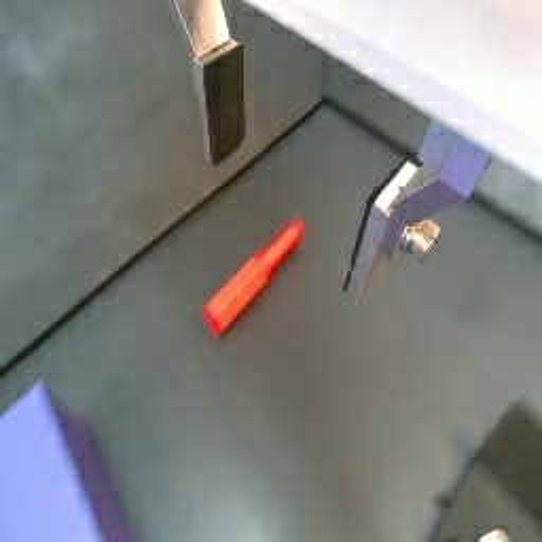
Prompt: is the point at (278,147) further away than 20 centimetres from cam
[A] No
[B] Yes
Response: [B] Yes

